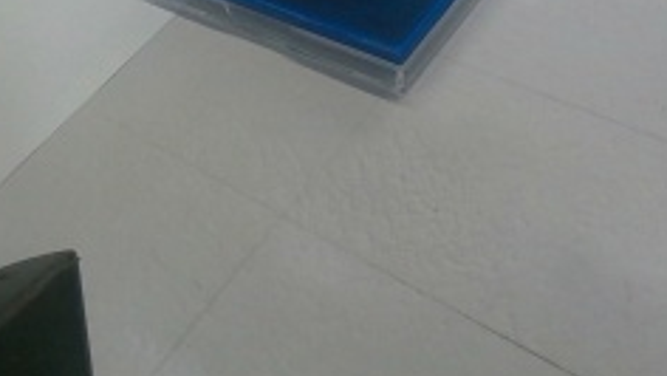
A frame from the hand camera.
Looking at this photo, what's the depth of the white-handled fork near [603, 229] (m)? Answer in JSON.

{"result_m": null}

At which pixel can you see the blue tray, and how far away, in m? Answer in JSON.

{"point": [442, 4], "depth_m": 0.241}

